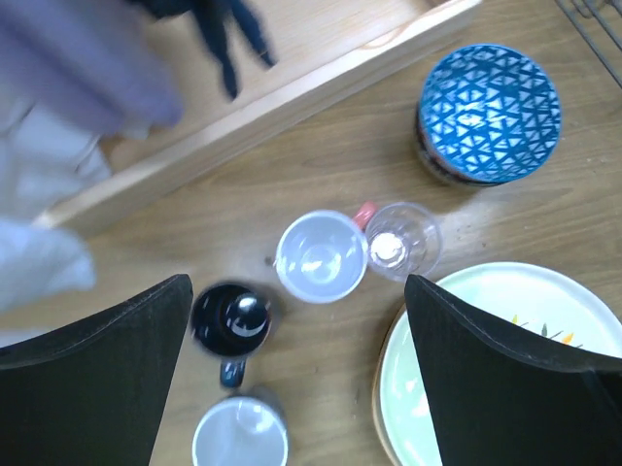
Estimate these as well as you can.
From this vantage point, how far off is point [589, 284]? Answer in a sentence.
I'd estimate 36.7 cm.
If I'm looking through this camera, how far away is point [156, 298]? Answer in a sentence.
Its depth is about 12.0 cm.
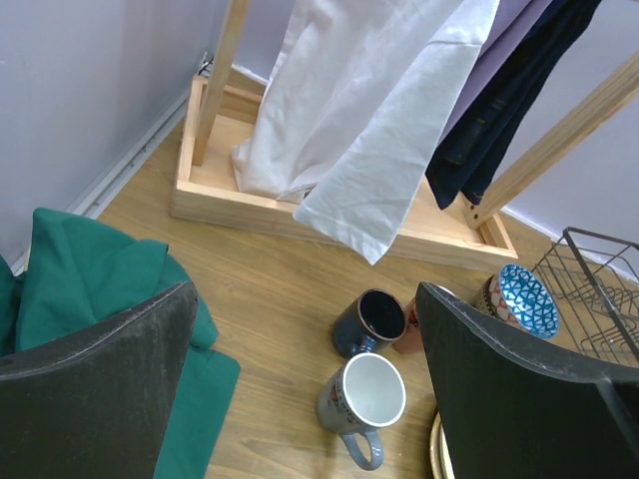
From this vantage point, how far off is point [171, 364]? Answer in a sentence.
I'd estimate 12.6 cm.
If I'm looking through this camera, how far away is point [445, 225]? Answer in a sentence.
Its depth is about 72.5 cm.
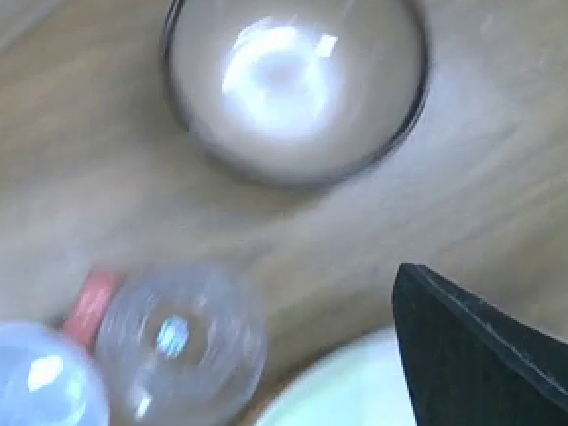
From this vantage point, how far off is point [122, 362]? Answer in a sentence.
I'd estimate 29.9 cm.
If I'm looking through this camera, how far away is point [6, 10]? Answer in a sentence.
Its depth is about 33.1 cm.
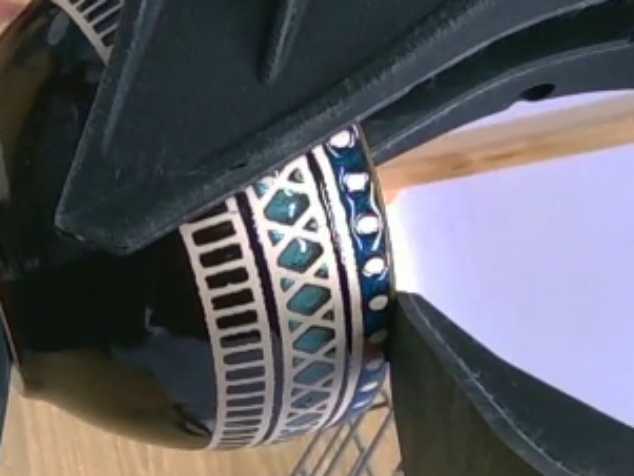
From this vantage point, how far off is point [199, 401]? Answer in a sentence.
I'd estimate 13.9 cm.
If I'm looking through this camera, how far away is point [447, 281]? Answer in a sentence.
Its depth is about 69.2 cm.
